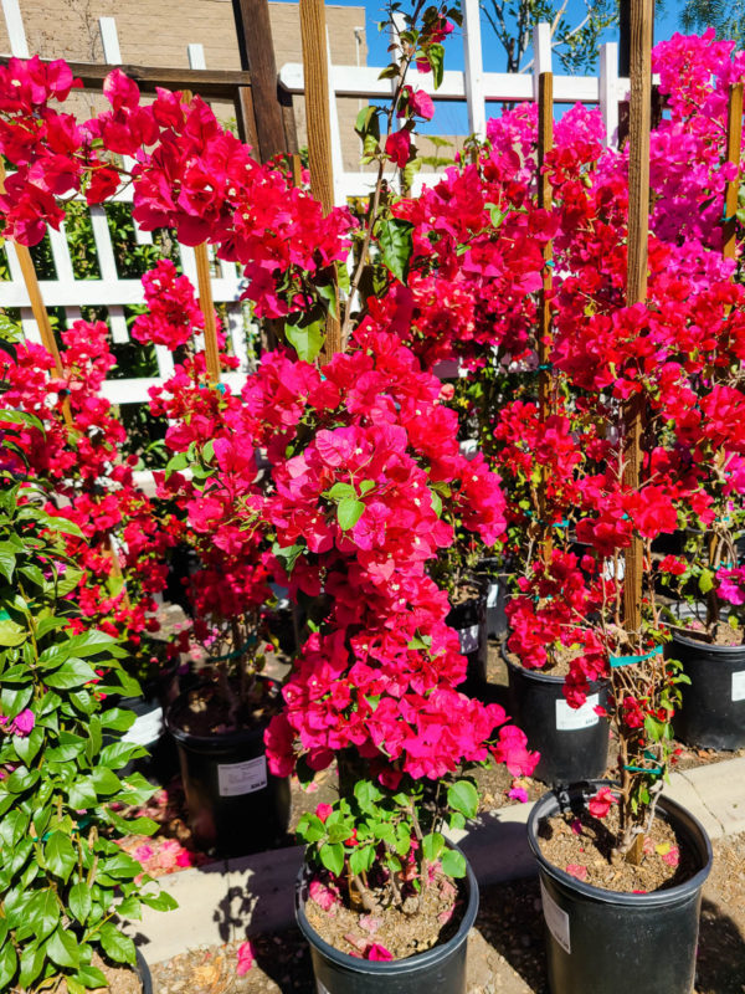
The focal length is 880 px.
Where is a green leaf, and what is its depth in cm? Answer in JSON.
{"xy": [396, 245], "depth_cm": 123.3}
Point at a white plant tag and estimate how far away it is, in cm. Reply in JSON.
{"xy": [555, 920], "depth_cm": 145.8}
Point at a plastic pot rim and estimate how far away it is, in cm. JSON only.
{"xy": [600, 892], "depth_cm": 137.5}
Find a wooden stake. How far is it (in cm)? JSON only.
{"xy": [545, 292], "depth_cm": 215.9}
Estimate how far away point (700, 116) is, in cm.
241.6
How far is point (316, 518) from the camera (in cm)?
107.2
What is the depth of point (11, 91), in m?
1.058
